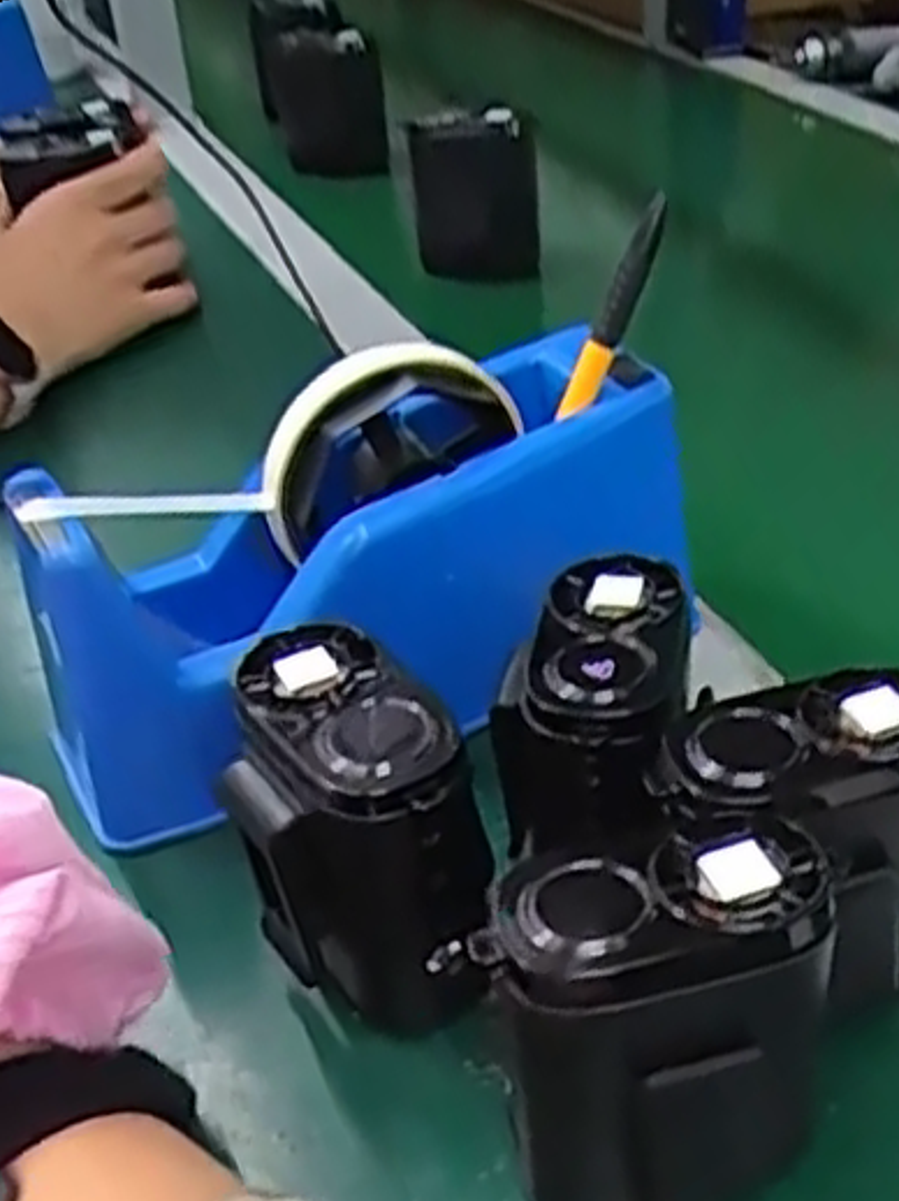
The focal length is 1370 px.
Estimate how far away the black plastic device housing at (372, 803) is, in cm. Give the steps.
Edges: (288, 628), (422, 1033)
Actual size ≈ 10.4 cm
Apparent size = √((422 - 288)² + (1033 - 628)²) = 427 px
Depth = focal length · actual size / apparent size = 1370 · 10.4 / 427 = 33.4 cm
